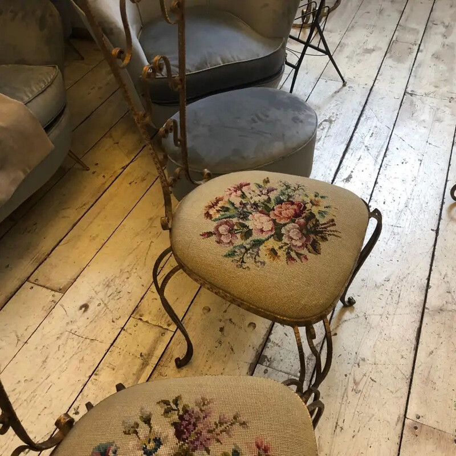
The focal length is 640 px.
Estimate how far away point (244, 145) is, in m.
1.809
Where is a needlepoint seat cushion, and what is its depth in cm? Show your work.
Pixel: (272, 243)
Edge pixels: (172, 227), (357, 255)
Span in pixels = √((357 − 172)² + (255 − 227)²) = 187 px
Actual span ≈ 43.5 cm
Distance from the camera = focal length × actual span / span in pixels = 640 × 43.5 / 187 = 148.9 cm
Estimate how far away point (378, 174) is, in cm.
225.6
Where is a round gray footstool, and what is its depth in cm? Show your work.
Pixel: (245, 135)
Edge pixels: (163, 147), (316, 123)
Span in pixels = √((316 − 163)² + (147 − 123)²) = 155 px
Actual span ≈ 45.2 cm
Distance from the camera = focal length × actual span / span in pixels = 640 × 45.2 / 155 = 186.6 cm
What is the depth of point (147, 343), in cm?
181.9
